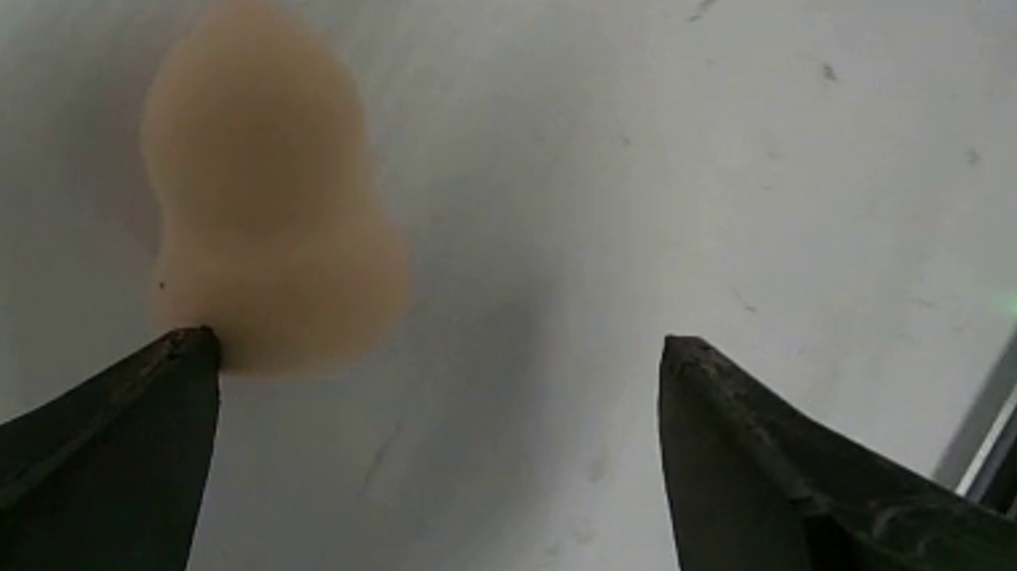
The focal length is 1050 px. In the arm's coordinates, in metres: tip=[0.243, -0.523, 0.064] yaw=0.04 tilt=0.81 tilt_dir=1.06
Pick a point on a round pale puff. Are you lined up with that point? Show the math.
Round pale puff: at (281, 254)
Where the gripper would land if lowered straight down: (354, 305)
Gap right in the picture: about -0.013 m
Gap up in the picture: about 0.011 m
Picture right, in the arm's axes = (cos(yaw), sin(yaw)) = (cos(0.04), sin(0.04)) = (0.999, 0.040)
Picture up, in the arm's axes = (-sin(yaw), cos(yaw)) = (-0.040, 0.999)
Move = gap right * picture right + gap up * picture up = -0.013 * (0.999, 0.040) + 0.011 * (-0.040, 0.999) = (-0.013, 0.010) m
Target = tip + move = (0.243, -0.523) + (-0.013, 0.010) = (0.230, -0.513) m
Distance to move = sqrt((-0.013)^2 + 0.010^2) = 0.016 m
Lined up (within 0.02 m)? 0.016 < 0.02, so yes
